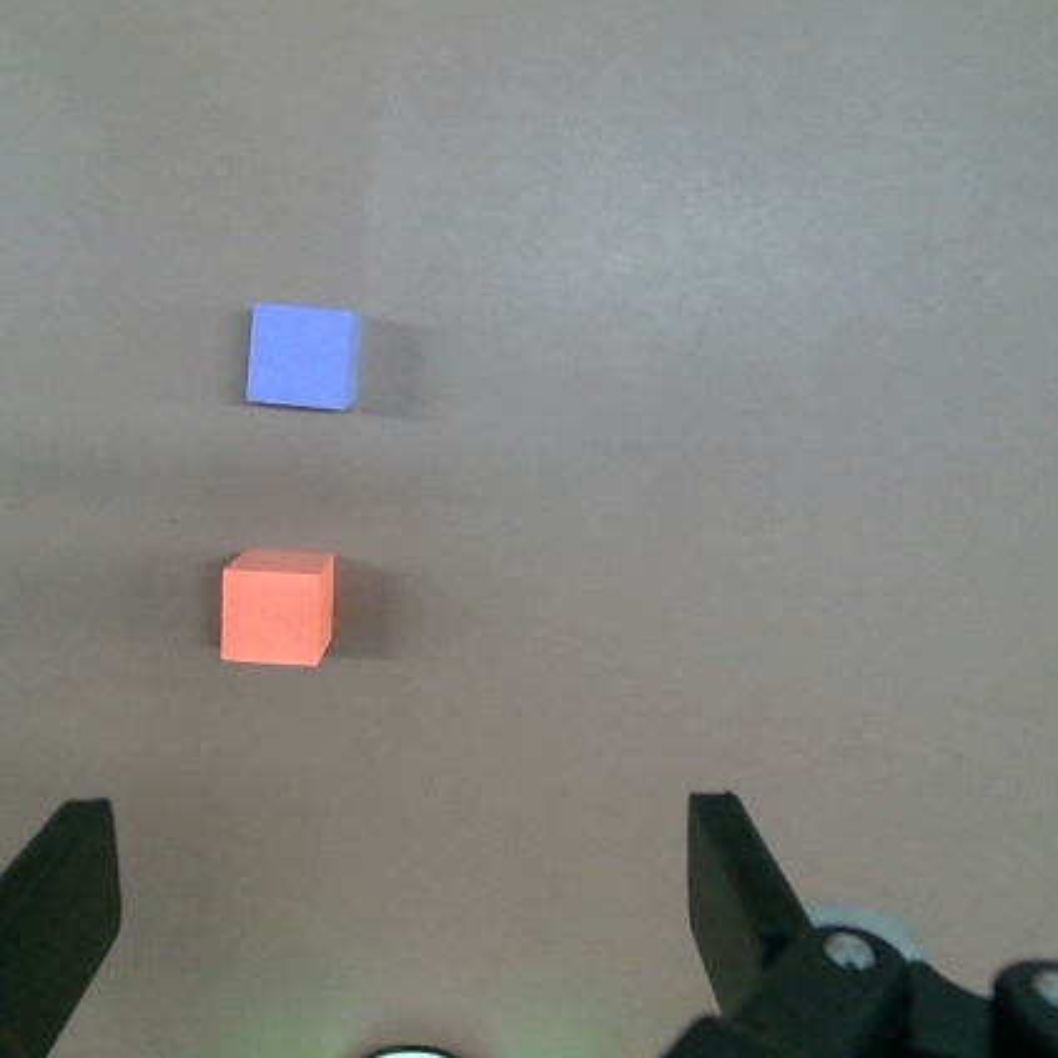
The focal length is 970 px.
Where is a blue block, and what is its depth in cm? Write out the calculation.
Pixel: (302, 344)
Endpoints: (251, 352), (356, 361)
Apparent size = √((356 - 251)² + (361 - 352)²) = 105 px
Real size ≈ 6.5 cm
Distance = focal length · real size / apparent size = 970 · 6.5 / 105 = 60.0 cm
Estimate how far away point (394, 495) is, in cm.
66.3
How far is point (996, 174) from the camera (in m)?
0.62
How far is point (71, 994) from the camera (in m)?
0.13
